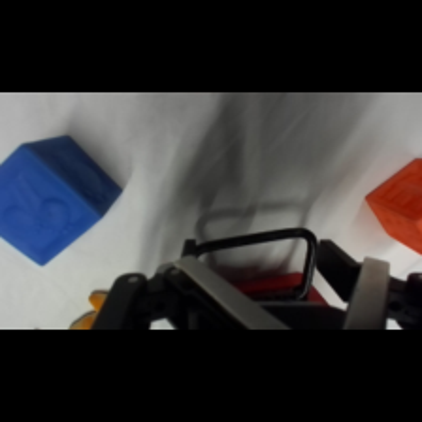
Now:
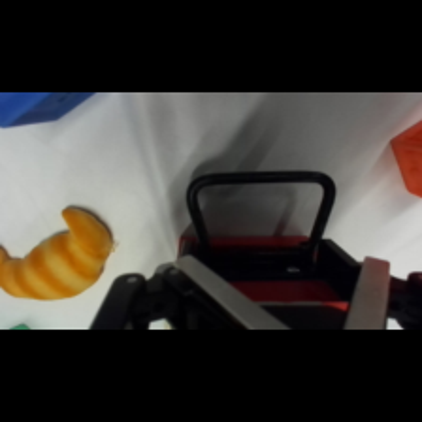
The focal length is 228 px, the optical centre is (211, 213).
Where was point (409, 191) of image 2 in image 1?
[389, 235]
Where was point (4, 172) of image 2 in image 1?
[38, 273]
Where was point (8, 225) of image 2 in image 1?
[44, 312]
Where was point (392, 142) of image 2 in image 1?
[367, 198]
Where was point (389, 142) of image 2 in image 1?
[364, 198]
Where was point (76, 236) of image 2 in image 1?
hidden
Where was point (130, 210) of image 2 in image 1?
hidden
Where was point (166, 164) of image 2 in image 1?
[173, 246]
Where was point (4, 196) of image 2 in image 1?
[39, 291]
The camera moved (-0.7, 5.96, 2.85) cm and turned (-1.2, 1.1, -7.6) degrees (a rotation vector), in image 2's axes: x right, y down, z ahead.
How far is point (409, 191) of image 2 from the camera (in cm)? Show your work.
Same point in image 1: (389, 235)
Lens distortion: small
Corrected for the turn = (389, 235) rotated by (1.2, -1.1, 7.6) degrees = (378, 253)
Parallax in y = 253 - 191 = 62 px
Pixels from centre = 253 - 213 = 40 px
Depth = (focal length · move down - pixels from centre · move ahead) / parallax = (228 · 5.96 - 40 · 2.85) / 62 = (1358.88 - 114) / 62 = 1244.88 / 62 = 20.1 cm
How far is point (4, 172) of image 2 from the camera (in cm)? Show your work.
Same point in image 1: (38, 273)
Lens distortion: small
Corrected for the turn = (38, 273) rotated by (1.2, -1.1, 7.6) degrees = (26, 245)
Parallax in y = 245 - 172 = 73 px
Pixels from centre = 245 - 213 = 32 px
Depth = (focal length · move down - pixels from centre · move ahead) / parallax = (228 · 5.96 - 32 · 2.85) / 73 = (1358.88 - 91.2) / 73 = 1267.68 / 73 = 17.4 cm
